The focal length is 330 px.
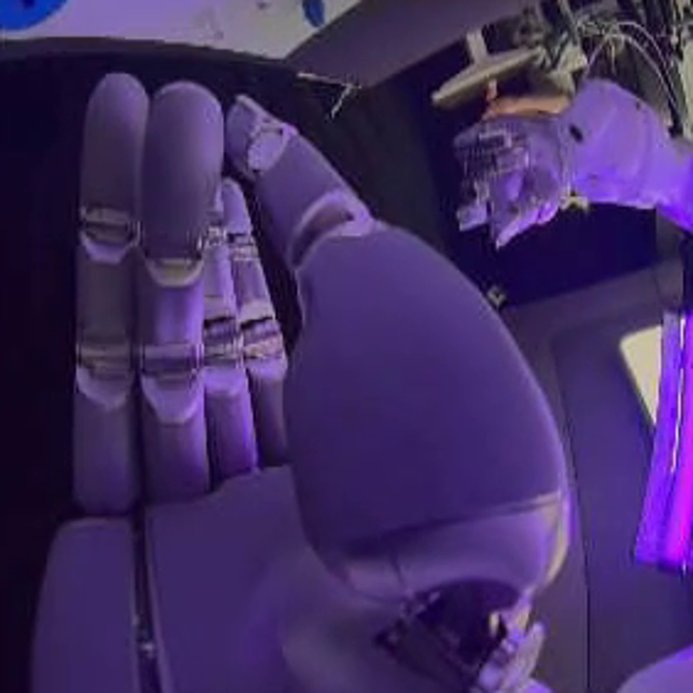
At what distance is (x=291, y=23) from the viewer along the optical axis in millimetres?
261

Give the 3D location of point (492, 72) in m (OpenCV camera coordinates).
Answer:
(0.714, -0.980, 1.226)

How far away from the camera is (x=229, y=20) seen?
8.20 inches

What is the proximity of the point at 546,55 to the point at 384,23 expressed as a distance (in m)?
1.233

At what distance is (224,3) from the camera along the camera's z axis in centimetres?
18.3

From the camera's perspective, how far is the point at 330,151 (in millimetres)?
1073

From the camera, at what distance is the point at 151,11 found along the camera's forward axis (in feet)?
0.485

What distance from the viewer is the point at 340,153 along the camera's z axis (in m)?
1.133

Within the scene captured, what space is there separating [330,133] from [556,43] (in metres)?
0.997

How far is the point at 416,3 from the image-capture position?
323mm

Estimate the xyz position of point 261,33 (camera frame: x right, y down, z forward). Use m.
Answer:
(-0.081, -0.245, 0.253)

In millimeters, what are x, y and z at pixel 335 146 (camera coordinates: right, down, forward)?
(-34, -581, 1102)

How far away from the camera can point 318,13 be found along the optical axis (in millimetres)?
231

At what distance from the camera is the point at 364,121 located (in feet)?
4.478
